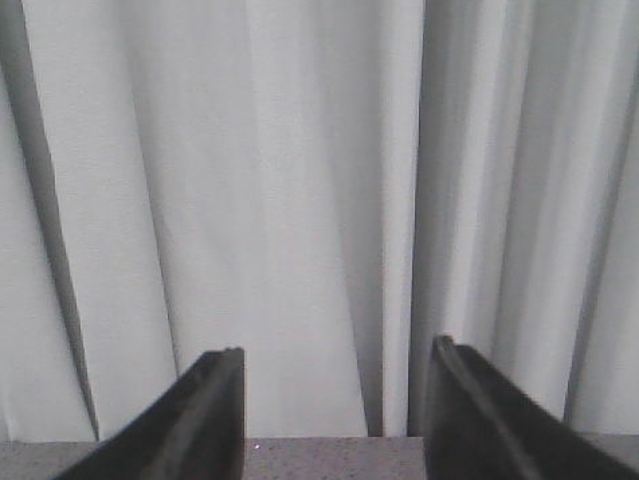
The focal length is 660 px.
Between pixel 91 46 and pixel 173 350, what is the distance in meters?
0.303

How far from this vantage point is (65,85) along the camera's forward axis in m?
0.540

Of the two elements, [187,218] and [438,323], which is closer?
[187,218]

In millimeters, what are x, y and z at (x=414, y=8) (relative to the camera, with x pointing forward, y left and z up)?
(542, -78, 190)

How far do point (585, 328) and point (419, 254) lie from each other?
0.210 m

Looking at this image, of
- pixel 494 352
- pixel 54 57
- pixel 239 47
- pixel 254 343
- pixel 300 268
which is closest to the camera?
pixel 54 57

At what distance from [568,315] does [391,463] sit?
0.235 meters

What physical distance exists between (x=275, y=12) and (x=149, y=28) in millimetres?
112

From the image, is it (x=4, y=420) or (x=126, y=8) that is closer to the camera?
(x=126, y=8)

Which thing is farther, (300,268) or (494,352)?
(494,352)

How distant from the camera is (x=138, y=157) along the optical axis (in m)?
0.581

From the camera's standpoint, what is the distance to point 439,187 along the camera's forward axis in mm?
644

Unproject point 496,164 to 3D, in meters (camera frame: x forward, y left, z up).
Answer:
(0.614, -0.166, 0.071)

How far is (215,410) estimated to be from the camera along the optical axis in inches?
3.83

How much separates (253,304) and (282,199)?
0.394 ft

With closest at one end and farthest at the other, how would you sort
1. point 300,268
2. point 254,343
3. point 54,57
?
point 54,57 → point 300,268 → point 254,343

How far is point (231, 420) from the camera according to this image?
0.351ft

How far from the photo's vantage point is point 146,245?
61.0 cm

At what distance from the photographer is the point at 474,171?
0.614 m

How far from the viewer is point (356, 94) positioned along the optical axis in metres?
0.598

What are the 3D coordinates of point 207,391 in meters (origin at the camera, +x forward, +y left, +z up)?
(0.098, 0.017, -0.022)

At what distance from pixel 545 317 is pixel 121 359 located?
42.8 cm

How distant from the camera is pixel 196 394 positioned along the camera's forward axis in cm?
9.7
